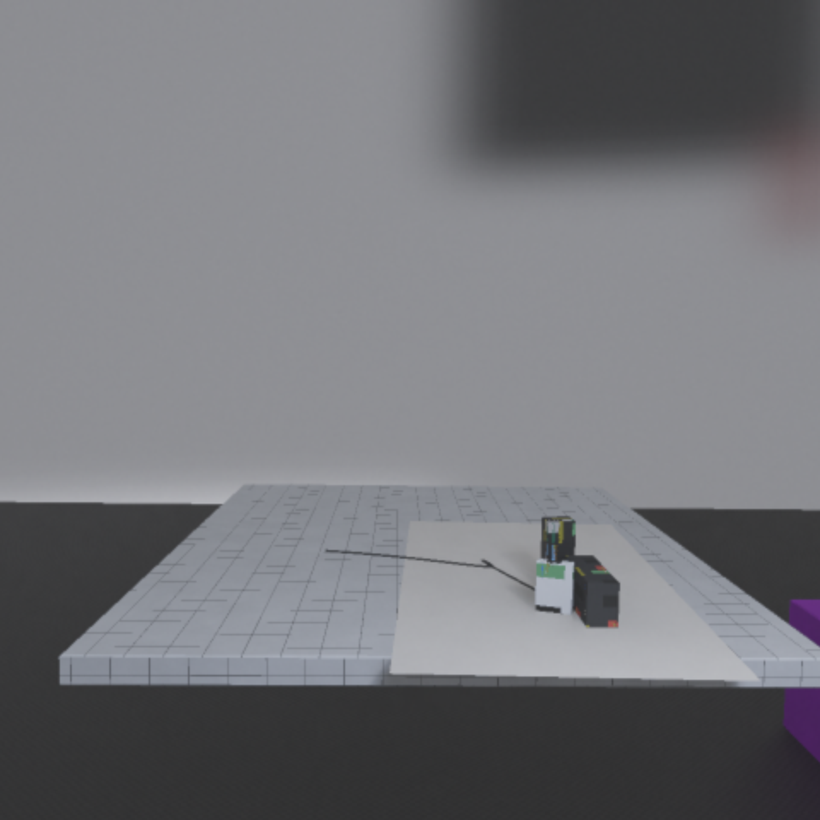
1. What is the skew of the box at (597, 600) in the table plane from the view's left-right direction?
88°
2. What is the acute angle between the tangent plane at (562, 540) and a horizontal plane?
90°
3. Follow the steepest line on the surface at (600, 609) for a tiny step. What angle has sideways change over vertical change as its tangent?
0°
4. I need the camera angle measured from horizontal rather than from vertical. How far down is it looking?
5°
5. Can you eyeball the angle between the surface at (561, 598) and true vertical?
0°
